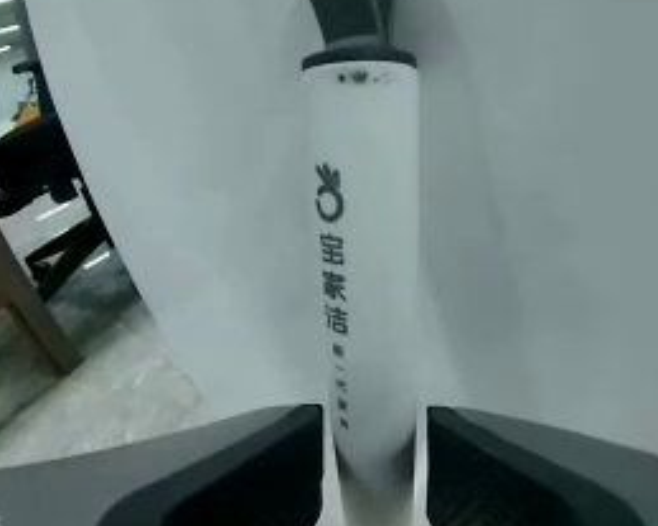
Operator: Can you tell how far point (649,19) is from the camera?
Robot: 8.0 centimetres
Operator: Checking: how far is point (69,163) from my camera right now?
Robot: 69.9 centimetres
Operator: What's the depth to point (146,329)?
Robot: 76.1 centimetres
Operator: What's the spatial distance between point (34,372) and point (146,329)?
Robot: 27.1 centimetres
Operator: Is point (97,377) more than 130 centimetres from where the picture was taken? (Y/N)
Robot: N
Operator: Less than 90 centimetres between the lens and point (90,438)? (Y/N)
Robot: Y
